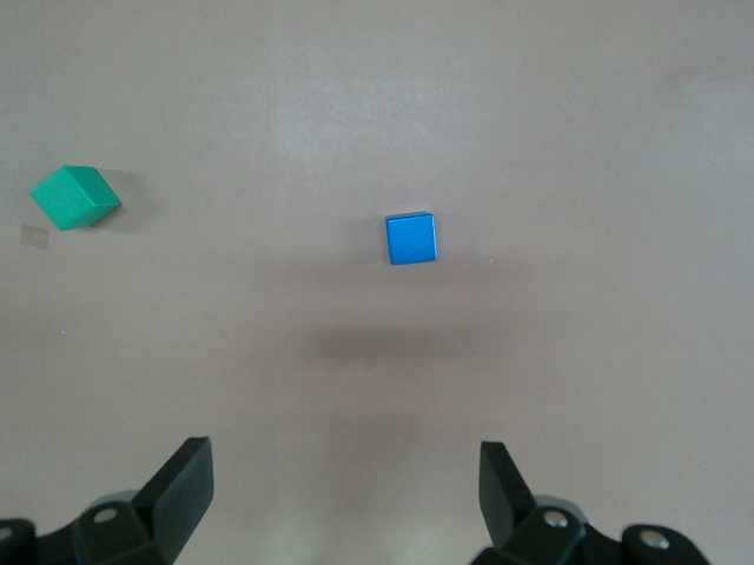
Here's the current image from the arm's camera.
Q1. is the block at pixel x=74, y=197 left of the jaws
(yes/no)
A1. Yes

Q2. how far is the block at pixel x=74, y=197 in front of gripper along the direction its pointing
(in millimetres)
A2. 314mm

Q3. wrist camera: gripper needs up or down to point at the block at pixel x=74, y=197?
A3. Up

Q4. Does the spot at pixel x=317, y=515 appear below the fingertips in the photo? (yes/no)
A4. Yes

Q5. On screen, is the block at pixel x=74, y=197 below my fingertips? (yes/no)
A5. No

